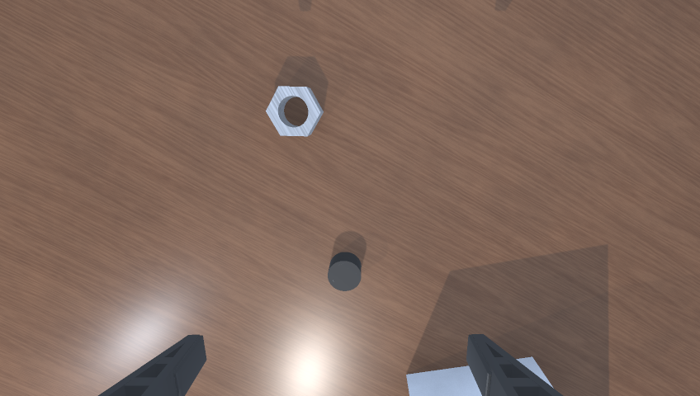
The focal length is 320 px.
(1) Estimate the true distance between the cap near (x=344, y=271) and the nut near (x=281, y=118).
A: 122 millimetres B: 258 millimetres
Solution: A
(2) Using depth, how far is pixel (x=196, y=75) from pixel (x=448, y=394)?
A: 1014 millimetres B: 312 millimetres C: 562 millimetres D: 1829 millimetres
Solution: B
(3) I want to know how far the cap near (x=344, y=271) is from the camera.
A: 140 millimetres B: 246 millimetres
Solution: B
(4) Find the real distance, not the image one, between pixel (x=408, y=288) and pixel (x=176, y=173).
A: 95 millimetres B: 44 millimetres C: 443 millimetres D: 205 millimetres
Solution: D
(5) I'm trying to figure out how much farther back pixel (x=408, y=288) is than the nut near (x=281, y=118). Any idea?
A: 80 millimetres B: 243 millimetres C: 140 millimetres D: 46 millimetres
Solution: D
